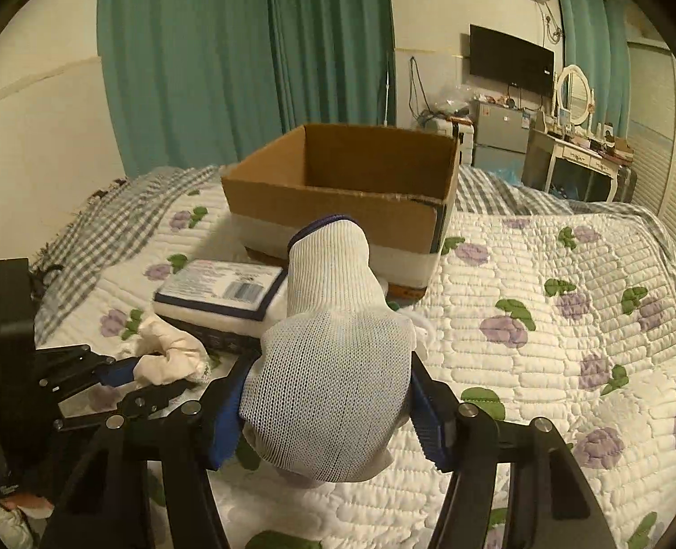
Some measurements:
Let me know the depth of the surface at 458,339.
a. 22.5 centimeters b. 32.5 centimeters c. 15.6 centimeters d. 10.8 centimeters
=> a. 22.5 centimeters
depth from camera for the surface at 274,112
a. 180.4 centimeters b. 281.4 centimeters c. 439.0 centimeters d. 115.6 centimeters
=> a. 180.4 centimeters
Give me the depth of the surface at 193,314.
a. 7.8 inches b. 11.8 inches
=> a. 7.8 inches
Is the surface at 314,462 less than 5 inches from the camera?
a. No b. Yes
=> b. Yes
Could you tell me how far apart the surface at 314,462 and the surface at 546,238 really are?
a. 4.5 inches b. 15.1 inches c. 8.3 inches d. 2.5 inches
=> b. 15.1 inches
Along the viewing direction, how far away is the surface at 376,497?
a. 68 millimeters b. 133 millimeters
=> b. 133 millimeters
